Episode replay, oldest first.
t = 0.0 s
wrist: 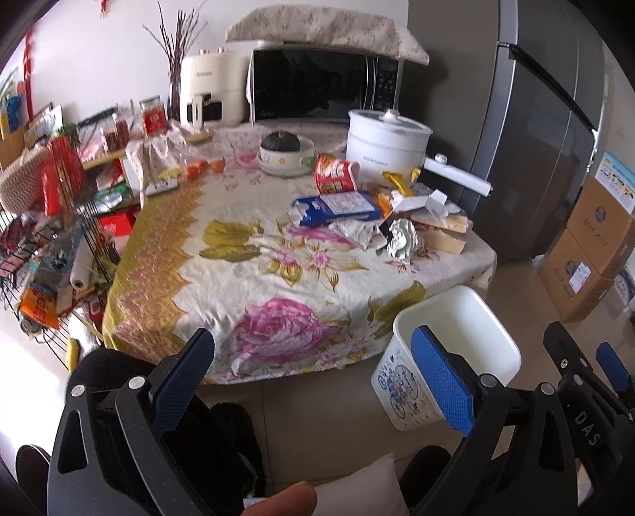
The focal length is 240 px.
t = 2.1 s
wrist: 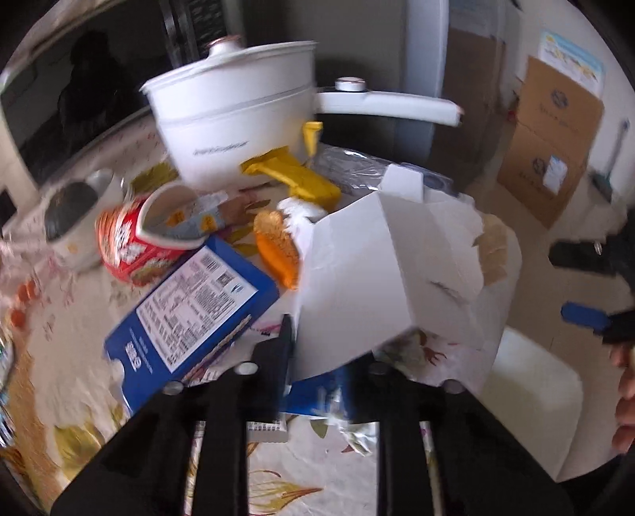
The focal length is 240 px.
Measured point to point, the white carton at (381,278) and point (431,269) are 3 cm apart.
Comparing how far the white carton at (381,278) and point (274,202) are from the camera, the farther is point (274,202).
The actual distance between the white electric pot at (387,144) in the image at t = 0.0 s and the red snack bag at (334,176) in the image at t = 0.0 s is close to 17 cm.
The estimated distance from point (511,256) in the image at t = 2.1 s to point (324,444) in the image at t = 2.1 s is 26 cm.
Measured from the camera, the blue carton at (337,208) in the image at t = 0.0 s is 47 cm away.
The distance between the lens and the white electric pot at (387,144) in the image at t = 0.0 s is 52 cm.
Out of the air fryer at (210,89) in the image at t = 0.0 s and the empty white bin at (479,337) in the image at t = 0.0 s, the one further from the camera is the air fryer.
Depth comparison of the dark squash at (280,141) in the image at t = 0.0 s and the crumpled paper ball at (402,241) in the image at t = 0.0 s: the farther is the dark squash.
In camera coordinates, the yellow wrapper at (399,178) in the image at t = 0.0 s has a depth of 56 cm.
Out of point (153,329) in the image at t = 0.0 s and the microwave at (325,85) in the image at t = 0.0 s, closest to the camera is point (153,329) in the image at t = 0.0 s.
